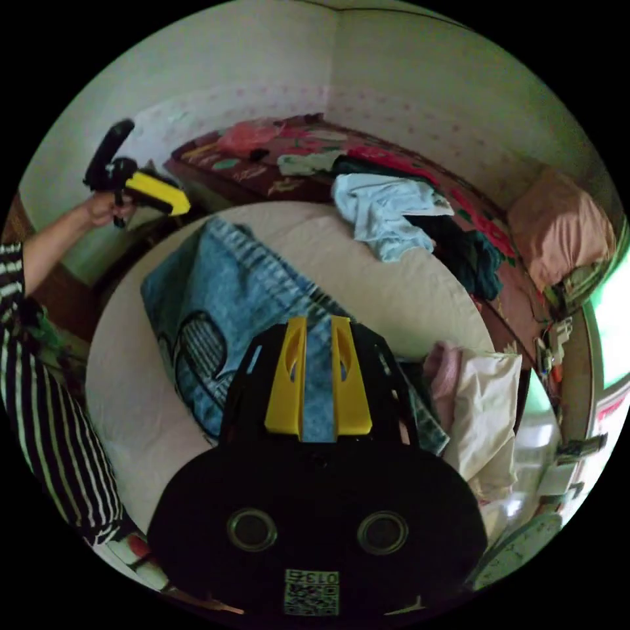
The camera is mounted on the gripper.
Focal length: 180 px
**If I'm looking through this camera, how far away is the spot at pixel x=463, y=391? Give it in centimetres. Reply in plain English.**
About 22.0 centimetres.

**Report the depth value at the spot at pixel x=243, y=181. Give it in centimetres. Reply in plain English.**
Estimated at 68.6 centimetres.

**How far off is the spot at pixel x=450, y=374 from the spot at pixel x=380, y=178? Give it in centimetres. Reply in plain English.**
Roughly 54.8 centimetres.

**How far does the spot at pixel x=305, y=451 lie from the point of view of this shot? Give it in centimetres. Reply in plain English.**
4.7 centimetres or so.

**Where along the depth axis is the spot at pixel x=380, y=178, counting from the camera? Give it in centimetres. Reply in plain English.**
Roughly 43.4 centimetres from the viewpoint.

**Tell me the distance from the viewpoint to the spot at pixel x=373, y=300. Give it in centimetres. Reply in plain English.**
It's 37.9 centimetres away.

